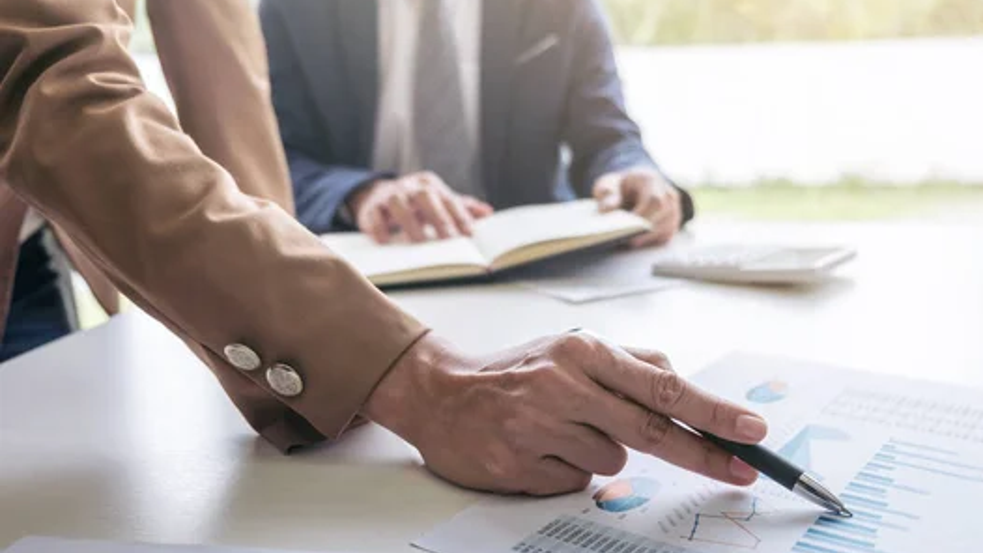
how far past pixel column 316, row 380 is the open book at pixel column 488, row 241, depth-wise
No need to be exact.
0.4 metres.

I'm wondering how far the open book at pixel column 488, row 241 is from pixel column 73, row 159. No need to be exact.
0.5 metres.

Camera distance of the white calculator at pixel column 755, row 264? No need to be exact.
1.3 metres.

